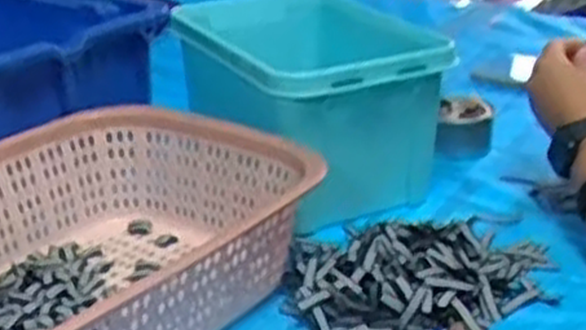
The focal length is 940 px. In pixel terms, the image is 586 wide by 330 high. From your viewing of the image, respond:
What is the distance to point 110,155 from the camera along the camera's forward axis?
0.85 m

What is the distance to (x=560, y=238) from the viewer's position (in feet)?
2.57

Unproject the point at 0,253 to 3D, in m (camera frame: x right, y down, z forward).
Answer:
(-0.245, 0.074, 0.790)

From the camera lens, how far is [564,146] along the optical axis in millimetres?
790

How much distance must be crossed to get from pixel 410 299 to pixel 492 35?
0.64m

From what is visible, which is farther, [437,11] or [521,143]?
[437,11]

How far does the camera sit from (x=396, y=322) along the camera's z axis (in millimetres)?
689

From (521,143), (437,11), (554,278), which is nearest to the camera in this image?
(554,278)

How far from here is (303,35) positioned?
38.95 inches

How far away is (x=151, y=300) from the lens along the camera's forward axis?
61.4cm

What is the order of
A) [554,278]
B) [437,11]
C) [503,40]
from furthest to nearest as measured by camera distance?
[437,11] → [503,40] → [554,278]

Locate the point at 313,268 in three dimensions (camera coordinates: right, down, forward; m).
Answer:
(0.016, 0.082, 0.741)

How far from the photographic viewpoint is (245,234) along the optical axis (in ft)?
2.21

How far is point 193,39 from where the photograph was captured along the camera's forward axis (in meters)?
0.91

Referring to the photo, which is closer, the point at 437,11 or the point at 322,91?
the point at 322,91

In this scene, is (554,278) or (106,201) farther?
(106,201)

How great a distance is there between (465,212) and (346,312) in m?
0.20

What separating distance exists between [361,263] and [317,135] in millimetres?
125

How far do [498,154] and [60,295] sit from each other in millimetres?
457

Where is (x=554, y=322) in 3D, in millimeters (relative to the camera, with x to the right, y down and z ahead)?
(196, 118, 702)

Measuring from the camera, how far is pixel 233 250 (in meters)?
0.67

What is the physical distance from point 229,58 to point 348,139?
0.13 m

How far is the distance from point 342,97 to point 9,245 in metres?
0.31
